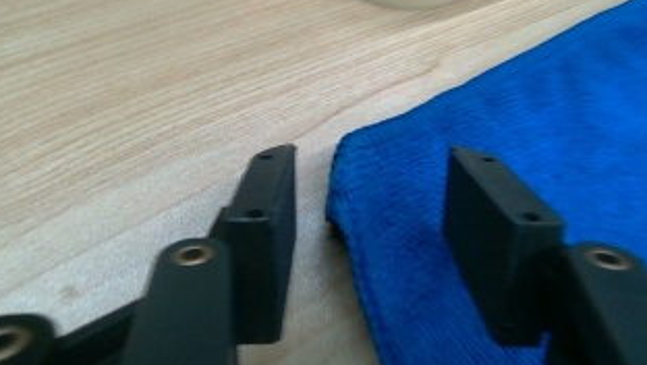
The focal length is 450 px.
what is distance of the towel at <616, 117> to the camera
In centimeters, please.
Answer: 13.9 cm.
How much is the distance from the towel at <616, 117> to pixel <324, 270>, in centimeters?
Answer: 10.6 cm.
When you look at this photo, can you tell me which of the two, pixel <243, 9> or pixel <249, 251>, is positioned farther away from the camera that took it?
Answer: Pixel <243, 9>.
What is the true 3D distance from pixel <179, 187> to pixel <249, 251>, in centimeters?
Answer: 5.0 cm.
